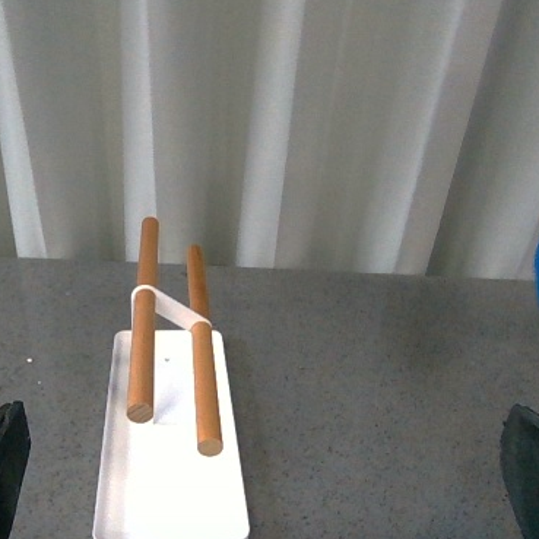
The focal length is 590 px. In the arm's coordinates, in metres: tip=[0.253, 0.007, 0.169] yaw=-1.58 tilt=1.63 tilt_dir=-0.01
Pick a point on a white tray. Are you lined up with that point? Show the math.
White tray: at (165, 497)
Where the gripper would land if lowered straight down: below the picture
Gap right in the picture ≈ -0.030 m
Gap up in the picture ≈ 0.232 m
Picture right, in the arm's axes = (cos(yaw), sin(yaw)) = (cos(-1.58), sin(-1.58)) = (-0.009, -1.000)
Picture up, in the arm's axes = (-sin(yaw), cos(yaw)) = (1.000, -0.009)
Move = gap right · picture right + gap up · picture up = -0.030 · (-0.009, -1.000) + 0.232 · (1.000, -0.009) = (0.232, 0.028) m
New position = tip + move = (0.253, 0.007) + (0.232, 0.028) = (0.485, 0.035) m
Length of the move = √(0.232² + 0.028²) = 0.234 m
Lined up (within 0.02 m)? 0.234 ≥ 0.02, so no
